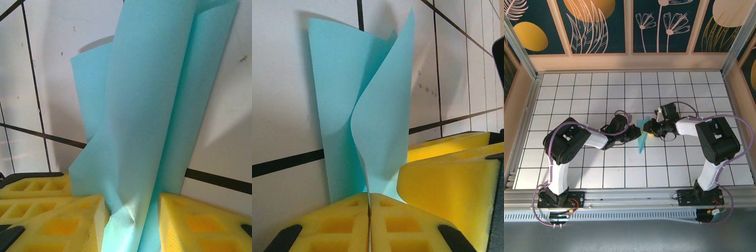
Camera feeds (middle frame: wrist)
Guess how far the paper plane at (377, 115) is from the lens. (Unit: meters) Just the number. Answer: 0.103
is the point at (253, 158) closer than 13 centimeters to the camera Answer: yes
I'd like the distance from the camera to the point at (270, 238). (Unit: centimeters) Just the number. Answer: 6.7
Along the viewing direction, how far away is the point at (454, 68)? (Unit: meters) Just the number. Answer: 0.224
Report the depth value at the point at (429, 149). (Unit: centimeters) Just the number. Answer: 12.3
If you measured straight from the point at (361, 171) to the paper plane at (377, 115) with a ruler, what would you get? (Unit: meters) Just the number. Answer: 0.029
